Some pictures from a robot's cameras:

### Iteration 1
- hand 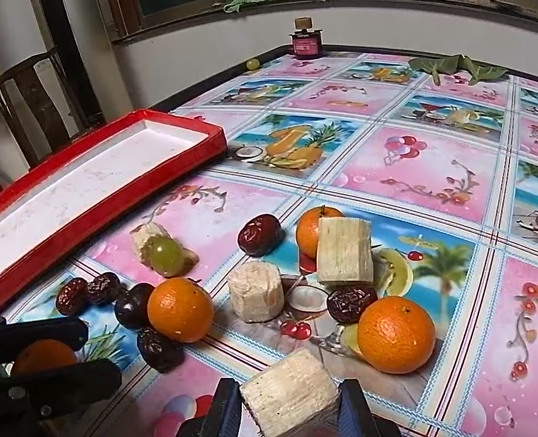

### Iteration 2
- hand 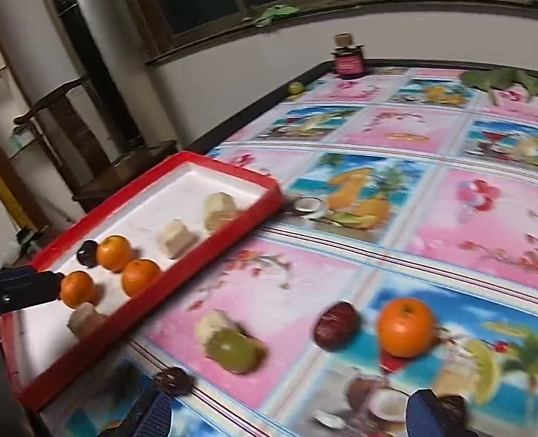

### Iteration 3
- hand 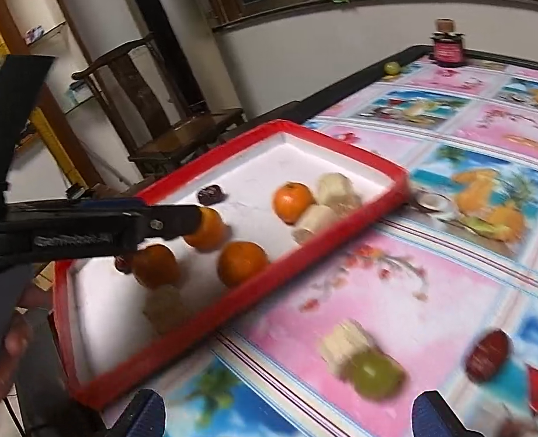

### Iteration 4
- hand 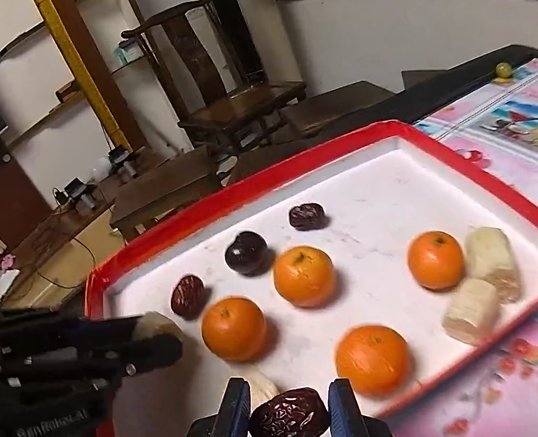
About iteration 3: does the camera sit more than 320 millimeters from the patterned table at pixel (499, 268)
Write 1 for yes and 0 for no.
0
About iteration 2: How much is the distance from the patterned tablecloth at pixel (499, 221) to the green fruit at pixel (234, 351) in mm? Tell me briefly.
223 millimeters
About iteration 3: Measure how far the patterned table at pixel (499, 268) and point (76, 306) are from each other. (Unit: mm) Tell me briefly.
Around 363 millimeters.
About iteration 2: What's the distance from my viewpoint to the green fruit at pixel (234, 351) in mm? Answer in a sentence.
The depth is 199 millimeters.
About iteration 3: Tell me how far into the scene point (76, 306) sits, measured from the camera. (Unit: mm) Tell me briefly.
Roughly 309 millimeters.
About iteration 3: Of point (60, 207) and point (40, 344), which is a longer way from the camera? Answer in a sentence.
Point (40, 344), it's more distant.
